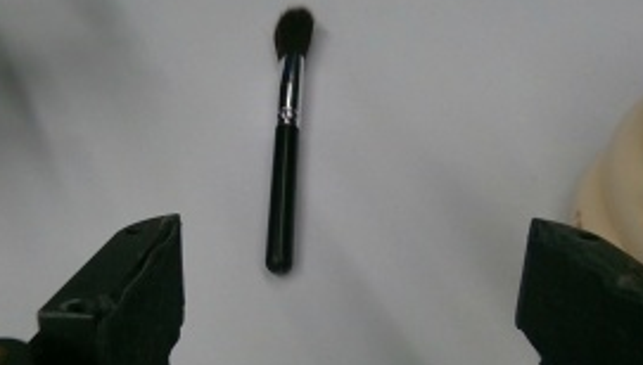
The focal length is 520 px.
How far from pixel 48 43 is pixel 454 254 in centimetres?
26.8

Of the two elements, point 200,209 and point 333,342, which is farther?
point 200,209

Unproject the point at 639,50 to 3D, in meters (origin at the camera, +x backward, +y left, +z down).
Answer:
(-0.278, -0.165, -0.068)

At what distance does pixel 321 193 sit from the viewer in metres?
0.245

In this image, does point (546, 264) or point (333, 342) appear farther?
point (333, 342)

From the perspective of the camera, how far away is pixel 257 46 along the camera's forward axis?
30.0 centimetres

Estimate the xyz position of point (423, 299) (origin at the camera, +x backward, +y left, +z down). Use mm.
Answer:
(-215, -42, 49)

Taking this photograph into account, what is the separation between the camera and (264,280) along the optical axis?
224mm

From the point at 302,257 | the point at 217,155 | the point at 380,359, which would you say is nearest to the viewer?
the point at 380,359

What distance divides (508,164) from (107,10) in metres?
0.257

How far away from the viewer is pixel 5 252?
0.788 feet

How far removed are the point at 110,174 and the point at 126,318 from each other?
21.3 centimetres

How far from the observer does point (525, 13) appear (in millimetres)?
298

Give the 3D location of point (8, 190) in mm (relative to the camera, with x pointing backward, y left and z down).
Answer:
(-258, 161, 4)

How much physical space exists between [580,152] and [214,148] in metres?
0.177

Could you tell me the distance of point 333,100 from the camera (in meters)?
0.274

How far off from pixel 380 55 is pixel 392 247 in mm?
115

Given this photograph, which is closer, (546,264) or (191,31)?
(546,264)

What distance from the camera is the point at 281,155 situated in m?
0.246

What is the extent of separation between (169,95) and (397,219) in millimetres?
144

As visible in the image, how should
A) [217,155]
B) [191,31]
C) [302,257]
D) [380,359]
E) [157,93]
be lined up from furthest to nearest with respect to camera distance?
1. [191,31]
2. [157,93]
3. [217,155]
4. [302,257]
5. [380,359]

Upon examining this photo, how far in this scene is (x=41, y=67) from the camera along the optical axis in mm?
303

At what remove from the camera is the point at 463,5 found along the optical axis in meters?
0.304
